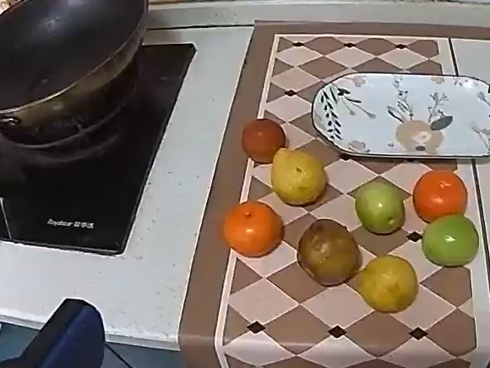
Input: If your backpack had only a little room left, which would be easier to squeeze in: the brown pear @ (x=329, y=251) or the empty oval patterned plate @ (x=414, y=116)?
Output: the brown pear
Input: Suppose someone mistakenly exchanged the positions of the stove @ (x=7, y=169) and the brown pear @ (x=329, y=251). Would the stove @ (x=7, y=169) end up on the left or right of the brown pear @ (x=329, y=251) from this camera's view?
Output: right
Input: Which way does the stove @ (x=7, y=169) slide in the picture if it's pulled away from the dark red fruit @ (x=264, y=137), right or left?
Output: left
Input: The empty oval patterned plate @ (x=414, y=116) is smaller than the brown pear @ (x=329, y=251) in real life: true or false?
Output: false
